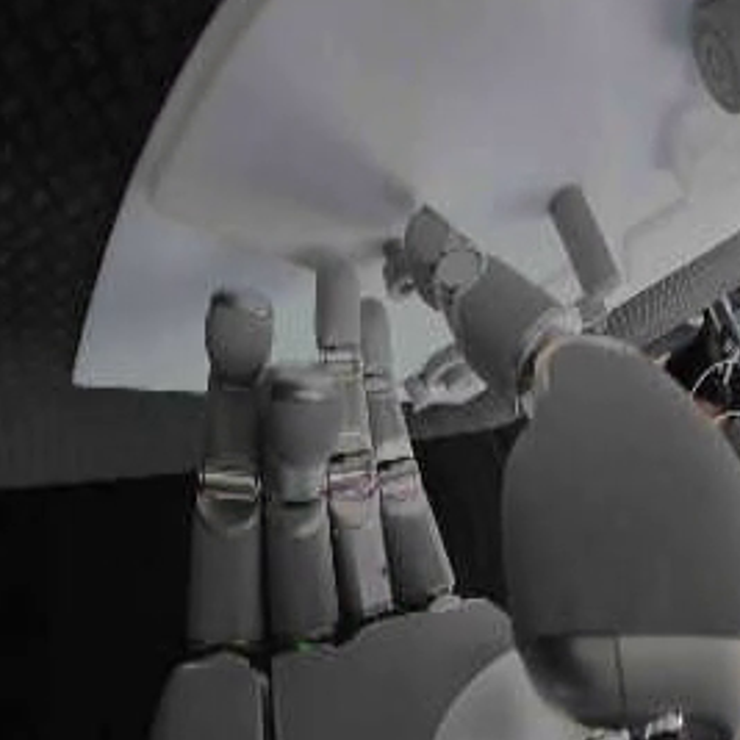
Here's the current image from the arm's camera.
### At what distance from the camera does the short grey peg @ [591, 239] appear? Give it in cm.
12.1

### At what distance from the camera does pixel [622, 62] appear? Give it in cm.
8.8

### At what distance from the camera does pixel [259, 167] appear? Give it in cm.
9.5

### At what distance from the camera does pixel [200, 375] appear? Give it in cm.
18.7

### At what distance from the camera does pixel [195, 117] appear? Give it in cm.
7.7

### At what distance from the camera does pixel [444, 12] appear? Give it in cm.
7.2

